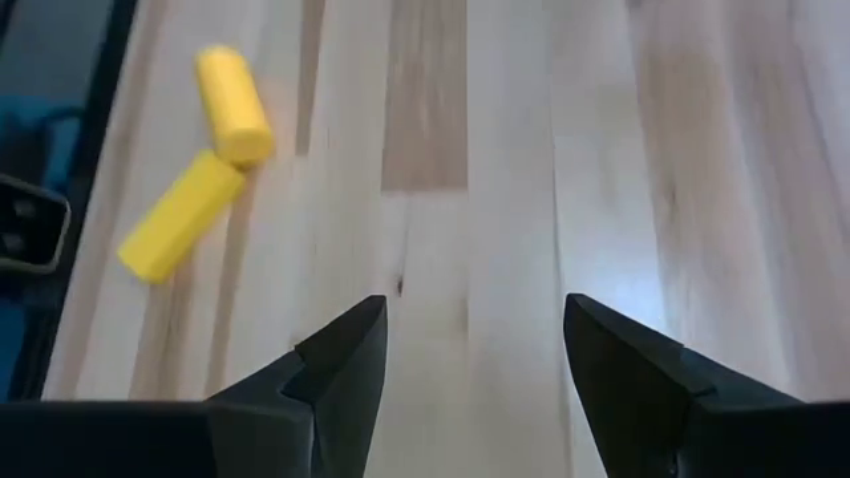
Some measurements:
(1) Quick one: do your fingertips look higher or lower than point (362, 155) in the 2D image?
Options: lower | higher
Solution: lower
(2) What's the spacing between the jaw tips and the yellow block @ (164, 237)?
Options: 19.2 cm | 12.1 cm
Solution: 19.2 cm
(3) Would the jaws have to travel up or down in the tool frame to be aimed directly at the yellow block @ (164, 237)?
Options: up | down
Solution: down
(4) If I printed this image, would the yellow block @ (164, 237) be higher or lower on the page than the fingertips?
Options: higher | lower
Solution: higher
